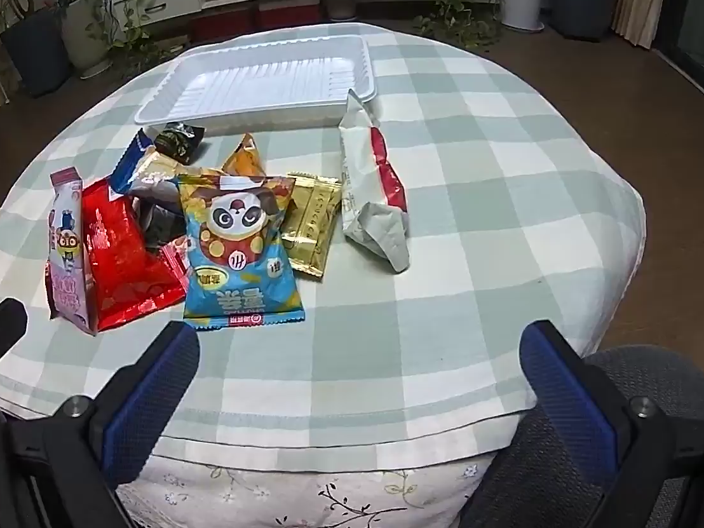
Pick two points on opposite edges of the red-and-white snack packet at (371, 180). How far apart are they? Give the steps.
Physical size ≈ 4.3 cm
Edges: (342, 182), (399, 180)
Size in pixels = √((399 - 342)² + (182 - 180)²) = 57 px
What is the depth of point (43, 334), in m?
0.218
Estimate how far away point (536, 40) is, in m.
1.731
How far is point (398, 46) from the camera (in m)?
0.523
